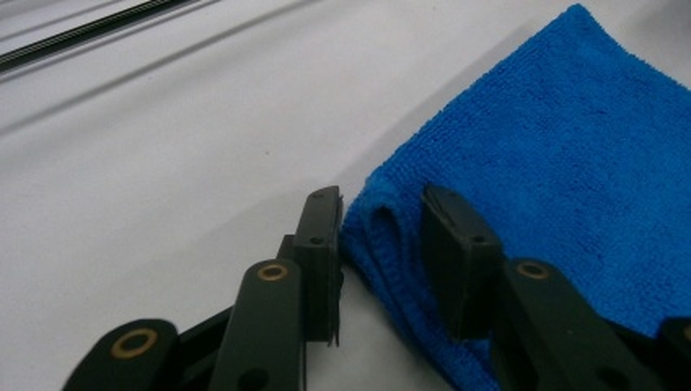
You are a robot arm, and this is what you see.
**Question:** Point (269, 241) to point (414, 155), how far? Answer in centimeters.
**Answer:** Approximately 5.2 cm

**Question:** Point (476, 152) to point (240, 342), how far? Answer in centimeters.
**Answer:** Approximately 8.6 cm

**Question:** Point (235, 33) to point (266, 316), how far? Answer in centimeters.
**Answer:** Approximately 12.6 cm

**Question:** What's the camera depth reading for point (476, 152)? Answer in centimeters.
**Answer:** Approximately 10.8 cm

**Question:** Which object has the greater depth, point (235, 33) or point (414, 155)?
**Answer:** Point (235, 33)

